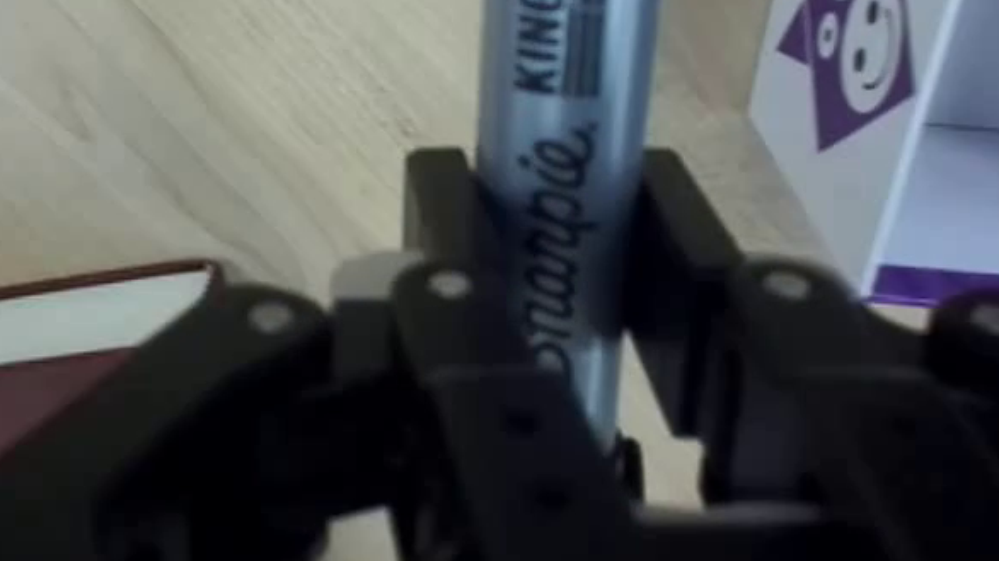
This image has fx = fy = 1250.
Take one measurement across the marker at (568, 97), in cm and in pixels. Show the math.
True size ≈ 2.1 cm
Endpoints: (481, 89), (647, 105)
Apparent size = √((647 - 481)² + (105 - 89)²) = 167 px
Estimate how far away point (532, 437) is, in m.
0.096
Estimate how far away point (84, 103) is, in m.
0.307
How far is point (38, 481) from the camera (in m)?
0.096
